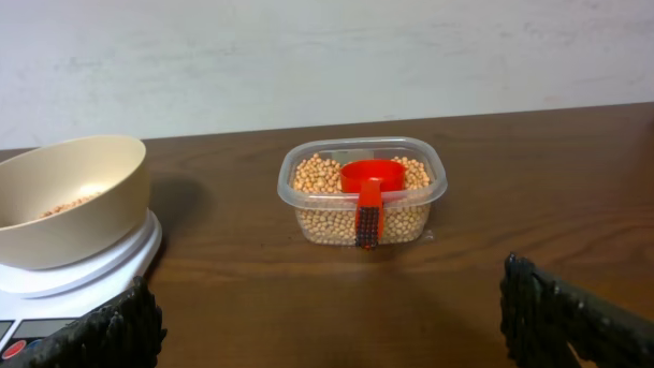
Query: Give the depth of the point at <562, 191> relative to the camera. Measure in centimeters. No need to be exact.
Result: about 41cm
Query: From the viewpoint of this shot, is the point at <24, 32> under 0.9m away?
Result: yes
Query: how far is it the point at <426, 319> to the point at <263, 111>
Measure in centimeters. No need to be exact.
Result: about 44cm
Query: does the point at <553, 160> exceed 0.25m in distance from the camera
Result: yes
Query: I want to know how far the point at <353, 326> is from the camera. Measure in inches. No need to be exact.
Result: about 11in
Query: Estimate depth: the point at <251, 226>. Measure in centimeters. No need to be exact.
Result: about 39cm
